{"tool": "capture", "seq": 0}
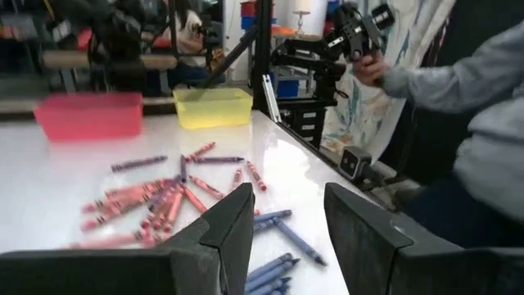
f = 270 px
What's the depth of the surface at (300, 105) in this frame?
Roughly 94.6 centimetres.
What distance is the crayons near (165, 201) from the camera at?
Roughly 37.3 centimetres.
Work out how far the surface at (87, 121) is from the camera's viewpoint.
Roughly 56.6 centimetres.
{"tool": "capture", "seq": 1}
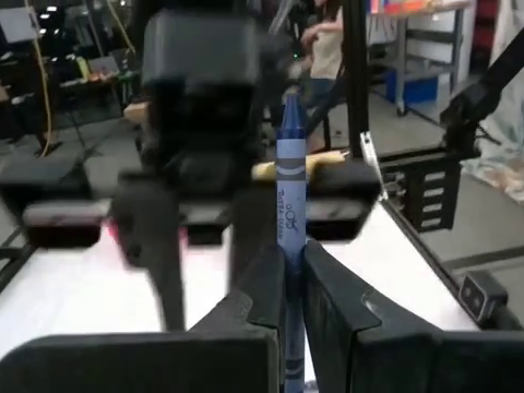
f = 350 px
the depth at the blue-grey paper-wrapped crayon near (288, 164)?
Roughly 9.5 centimetres.
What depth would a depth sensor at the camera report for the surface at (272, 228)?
Roughly 16.6 centimetres.
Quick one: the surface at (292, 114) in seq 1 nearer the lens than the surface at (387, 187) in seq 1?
Yes.
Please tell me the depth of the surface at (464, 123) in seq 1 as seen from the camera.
Roughly 76.7 centimetres.
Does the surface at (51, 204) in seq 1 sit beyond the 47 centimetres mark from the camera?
No.
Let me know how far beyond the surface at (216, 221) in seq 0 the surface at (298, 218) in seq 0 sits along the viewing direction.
Roughly 29.4 centimetres.
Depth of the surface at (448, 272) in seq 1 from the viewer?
Roughly 50.2 centimetres.
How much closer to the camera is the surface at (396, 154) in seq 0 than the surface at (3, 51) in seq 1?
177.7 centimetres.
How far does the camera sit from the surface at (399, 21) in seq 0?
Roughly 194.6 centimetres.
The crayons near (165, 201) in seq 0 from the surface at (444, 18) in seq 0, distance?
Roughly 214.5 centimetres.
